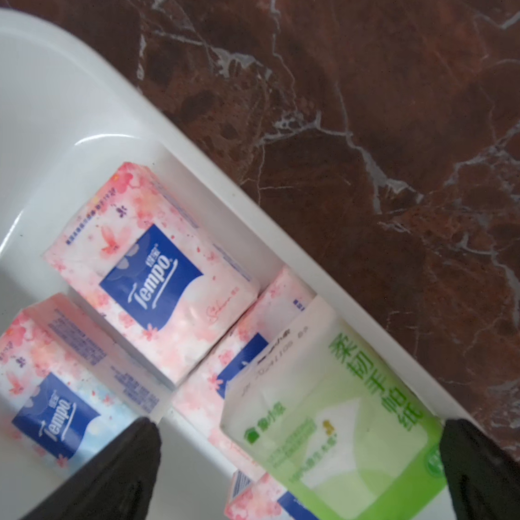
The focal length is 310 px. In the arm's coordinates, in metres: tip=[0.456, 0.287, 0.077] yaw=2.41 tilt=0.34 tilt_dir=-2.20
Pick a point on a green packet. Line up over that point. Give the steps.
Green packet: pixel (323, 415)
Spot straight below the gripper: (301, 419)
Gap right in the picture: about 0.007 m
Gap up in the picture: about 0.001 m
Picture right, in the arm's axes = (cos(yaw), sin(yaw)) = (cos(2.41), sin(2.41)) = (-0.744, 0.668)
Picture up, in the arm's axes = (-sin(yaw), cos(yaw)) = (-0.668, -0.744)
Move = gap right * picture right + gap up * picture up = 0.007 * (-0.744, 0.668) + 0.001 * (-0.668, -0.744) = (-0.006, 0.004) m
New position = tip + move = (0.456, 0.287) + (-0.006, 0.004) = (0.450, 0.291) m
Length of the move = sqrt((-0.006)^2 + 0.004^2) = 0.007 m
Lined up before the move (within 0.02 m)? 0.007 < 0.02, so yes
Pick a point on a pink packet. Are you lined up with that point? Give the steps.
Pink packet: pixel (134, 253)
Spot straight below the gripper: (301, 419)
Gap right in the picture: about -0.068 m
Gap up in the picture: about 0.046 m
Picture right, in the arm's axes = (cos(yaw), sin(yaw)) = (cos(2.41), sin(2.41)) = (-0.744, 0.668)
Picture up, in the arm's axes = (-sin(yaw), cos(yaw)) = (-0.668, -0.744)
Move = gap right * picture right + gap up * picture up = -0.068 * (-0.744, 0.668) + 0.046 * (-0.668, -0.744) = (0.020, -0.080) m
New position = tip + move = (0.456, 0.287) + (0.020, -0.080) = (0.476, 0.207) m
Length of the move = sqrt(0.020^2 + (-0.080)^2) = 0.082 m
Lined up (within 0.02 m)? 0.082 >= 0.02, so no
